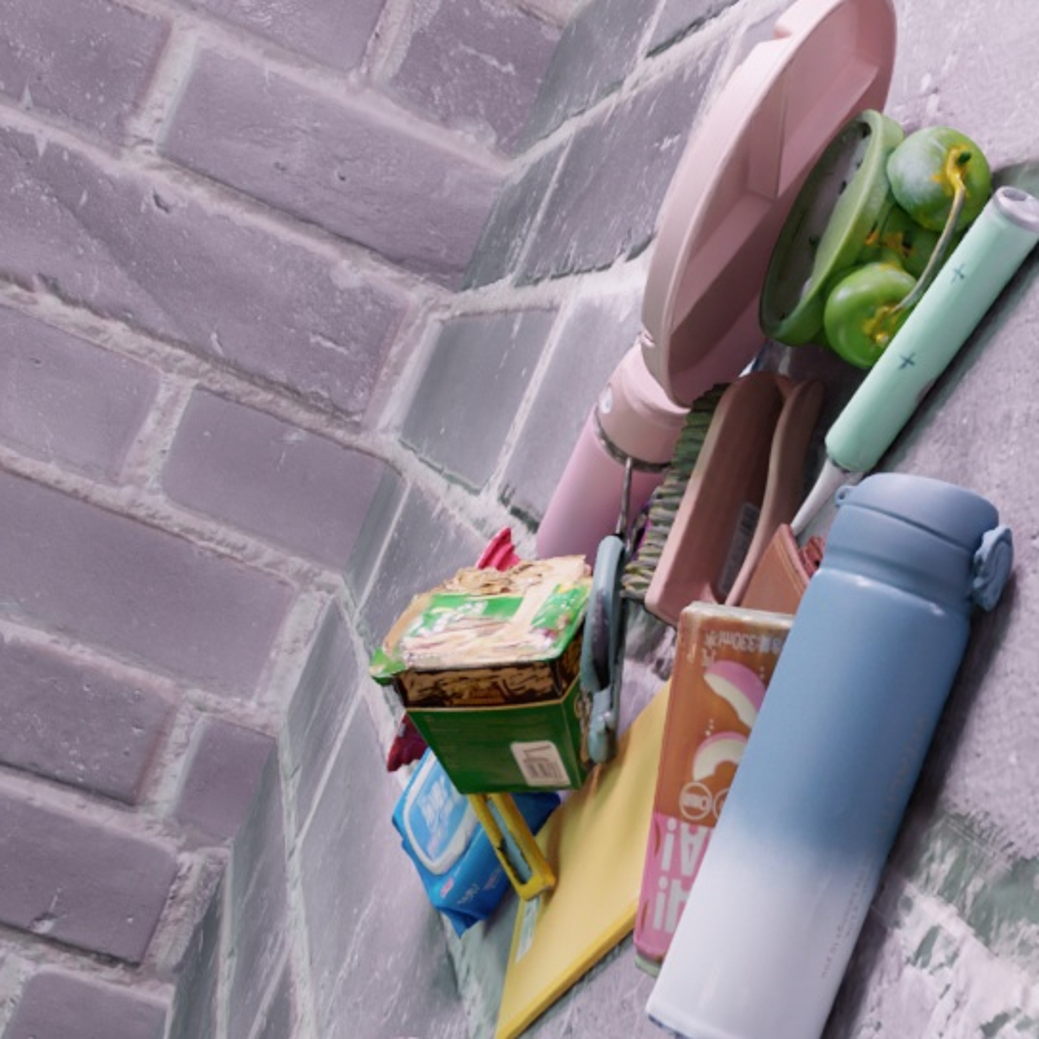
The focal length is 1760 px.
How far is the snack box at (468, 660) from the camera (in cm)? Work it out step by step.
Opposite edges: (480, 567), (480, 795)
Actual span across the view: about 13.1 cm
Span in the image = 795 - 567 = 228 px
Distance = focal length * actual span / span in the image = 1760 * 13.1 / 228 = 101.1 cm
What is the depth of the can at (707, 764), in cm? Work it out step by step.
Opposite edges: (778, 612), (645, 967)
Actual span across the view: about 15.1 cm
Span in the image = sqrt((778 - 645)^2 + (967 - 612)^2) = 379 px
Distance = focal length * actual span / span in the image = 1760 * 15.1 / 379 = 70.1 cm
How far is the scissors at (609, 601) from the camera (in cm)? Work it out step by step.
Opposite edges: (624, 470), (605, 763)
Actual span across the view: about 15.6 cm
Span in the image = sqrt((624 - 605)^2 + (763 - 470)^2) = 294 px
Distance = focal length * actual span / span in the image = 1760 * 15.6 / 294 = 93.4 cm
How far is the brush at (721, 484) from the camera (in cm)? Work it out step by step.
Opposite edges: (769, 370), (672, 627)
Actual span across the view: about 14.0 cm
Span in the image = sqrt((769 - 672)^2 + (627 - 370)^2) = 275 px
Distance = focal length * actual span / span in the image = 1760 * 14.0 / 275 = 89.6 cm
